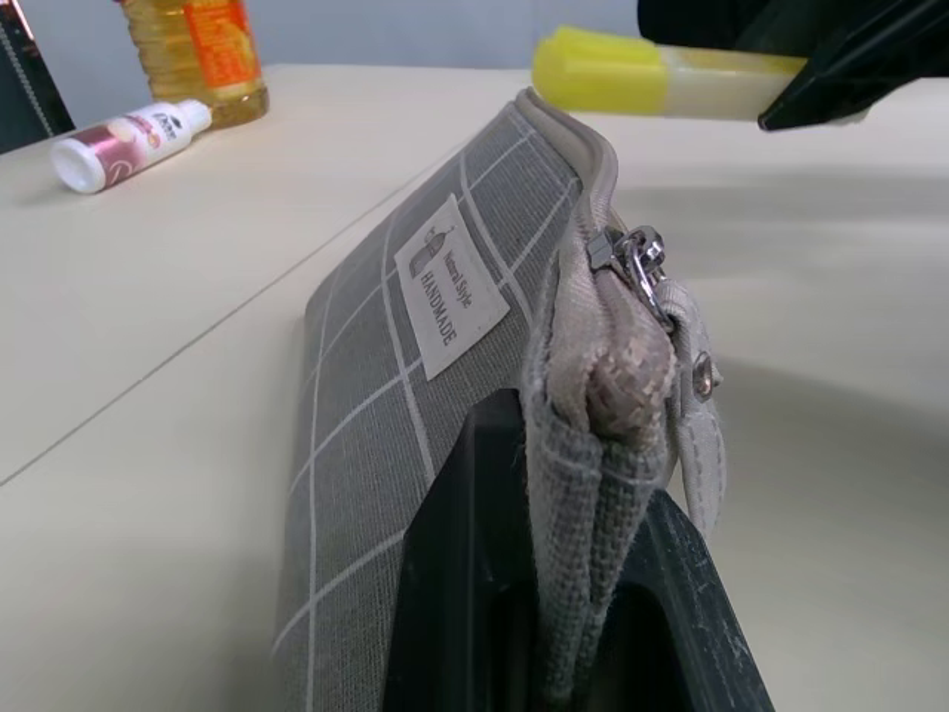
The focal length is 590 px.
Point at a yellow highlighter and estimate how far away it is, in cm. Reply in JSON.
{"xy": [584, 70], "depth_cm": 16.7}
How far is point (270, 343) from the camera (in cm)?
26.5
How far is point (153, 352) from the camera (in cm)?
26.7
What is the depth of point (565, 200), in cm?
12.3
